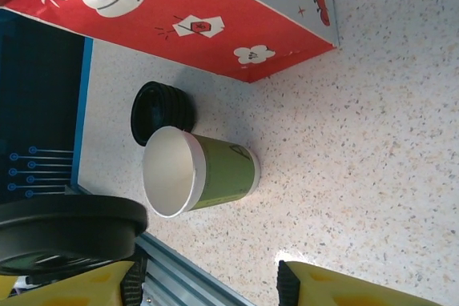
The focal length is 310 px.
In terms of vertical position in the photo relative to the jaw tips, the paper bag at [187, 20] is further up.
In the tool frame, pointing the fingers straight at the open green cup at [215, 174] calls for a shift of 8 millimetres to the right and 70 millimetres down.
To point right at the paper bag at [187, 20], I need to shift 15 millimetres to the left and 62 millimetres up.
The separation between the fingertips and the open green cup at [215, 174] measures 202 millimetres.
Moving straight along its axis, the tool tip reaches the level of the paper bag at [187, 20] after 187 millimetres.
